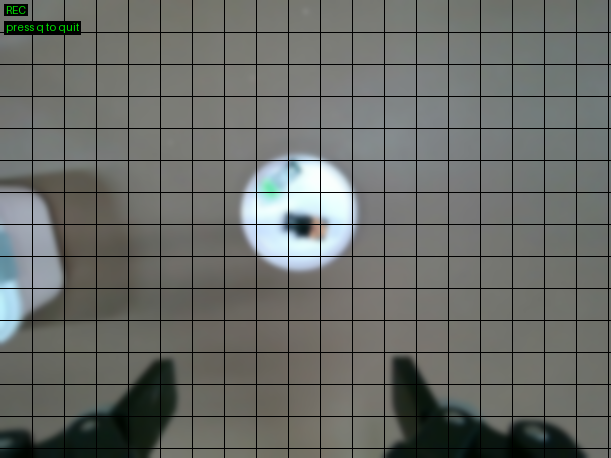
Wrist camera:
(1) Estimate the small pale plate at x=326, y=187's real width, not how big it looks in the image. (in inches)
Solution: roughly 7.3 inches
